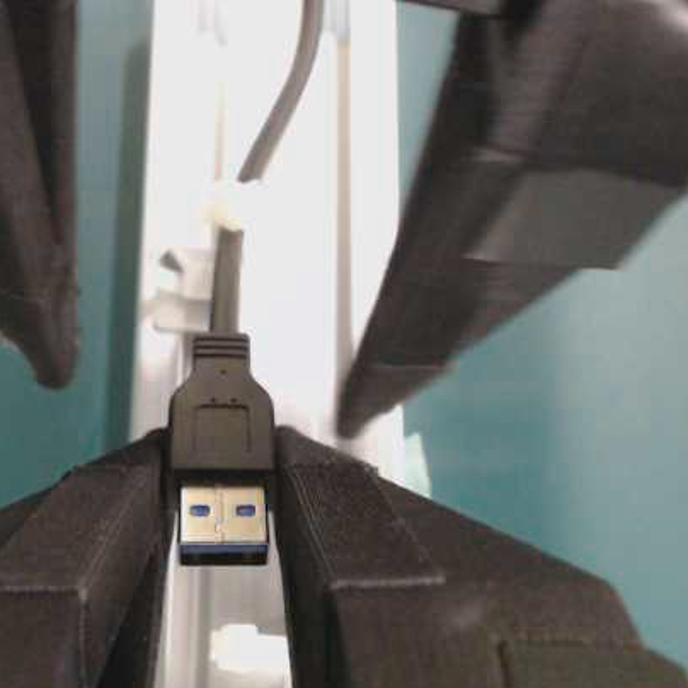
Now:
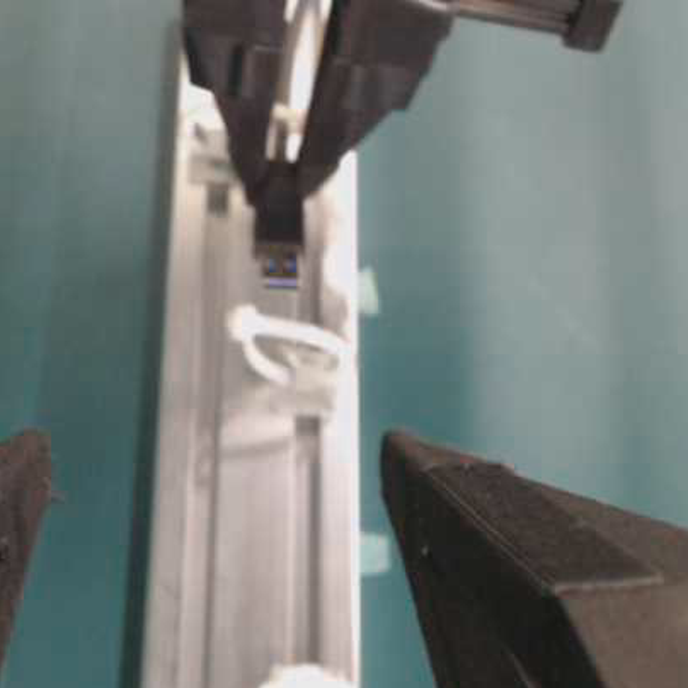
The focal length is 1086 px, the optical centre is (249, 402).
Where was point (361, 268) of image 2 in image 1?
[408, 437]
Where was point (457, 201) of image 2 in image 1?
[538, 333]
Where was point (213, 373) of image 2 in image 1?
[194, 642]
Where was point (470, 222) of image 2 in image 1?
[557, 365]
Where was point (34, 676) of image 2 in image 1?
out of view
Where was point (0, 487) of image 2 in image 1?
on the gripper
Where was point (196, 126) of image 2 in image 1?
[164, 253]
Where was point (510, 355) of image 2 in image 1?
[616, 573]
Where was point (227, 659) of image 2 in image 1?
out of view
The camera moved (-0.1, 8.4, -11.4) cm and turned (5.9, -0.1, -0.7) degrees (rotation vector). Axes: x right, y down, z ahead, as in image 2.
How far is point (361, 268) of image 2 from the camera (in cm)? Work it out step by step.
Same point in image 1: (408, 437)
Lens distortion: small
Without the rotation = (408, 437) rotated by (-5.9, 0.1, 0.7) degrees = (410, 552)
Disparity in y = 552 - 268 = 284 px
Pixels from centre = 552 - 402 = 150 px
Depth = (focal length * move down - pixels from centre * move ahead) / disparity = (1086 * 8.4 - 150 * (-11.4)) / 284 = (9122.4 - (-1710)) / 284 = 10832.4 / 284 = 38.1 cm
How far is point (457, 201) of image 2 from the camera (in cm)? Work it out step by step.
Same point in image 1: (538, 333)
Lens distortion: small
Without the rotation = (538, 333) rotated by (-5.9, 0.1, 0.7) degrees = (540, 448)
Disparity in y = 448 - 201 = 247 px
Pixels from centre = 448 - 402 = 46 px
Depth = (focal length * move down - pixels from centre * move ahead) / disparity = (1086 * 8.4 - 46 * (-11.4)) / 247 = (9122.4 - (-524.4)) / 247 = 9646.8 / 247 = 39.1 cm
